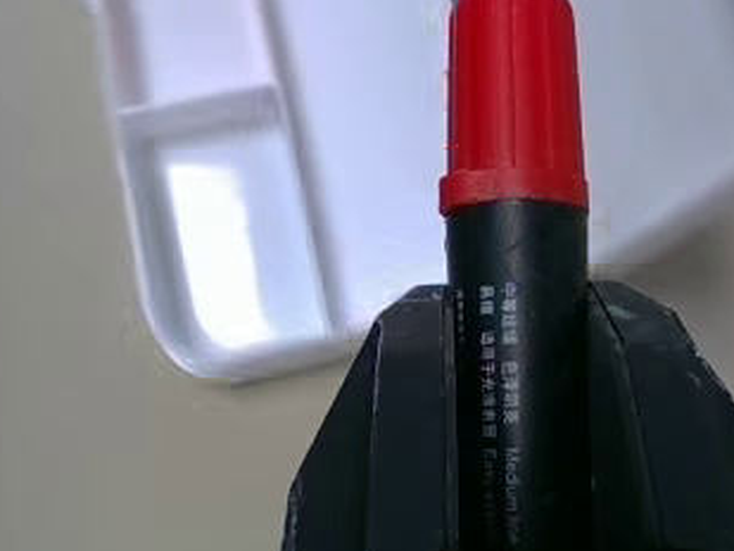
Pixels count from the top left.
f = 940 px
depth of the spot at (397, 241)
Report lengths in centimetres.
I'd estimate 21.8 cm.
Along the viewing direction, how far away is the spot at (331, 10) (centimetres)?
23.2 cm from the camera.
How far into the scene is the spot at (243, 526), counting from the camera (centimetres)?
Roughly 20.8 cm.
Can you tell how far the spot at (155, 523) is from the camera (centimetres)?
I'd say 20.8 cm.
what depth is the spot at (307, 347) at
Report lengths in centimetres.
Approximately 21.1 cm.
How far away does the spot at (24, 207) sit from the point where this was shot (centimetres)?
The spot at (24, 207) sits about 22.5 cm away.
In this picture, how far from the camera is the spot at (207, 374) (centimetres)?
I'd estimate 21.2 cm.
